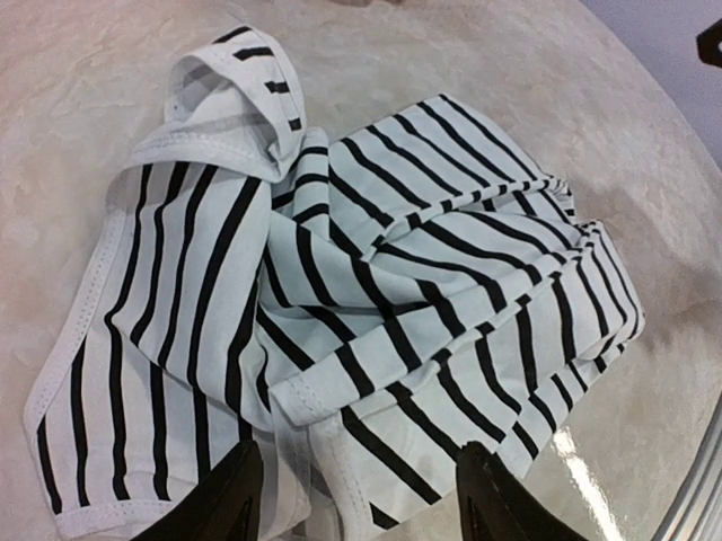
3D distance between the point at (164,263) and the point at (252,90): 7.5cm.
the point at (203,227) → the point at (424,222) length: 8.5cm.
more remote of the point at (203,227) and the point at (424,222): The point at (424,222).
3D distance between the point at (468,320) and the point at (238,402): 8.1cm.
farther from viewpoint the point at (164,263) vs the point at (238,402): The point at (164,263).
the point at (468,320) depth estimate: 12.1cm.
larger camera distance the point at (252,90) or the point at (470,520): The point at (252,90).
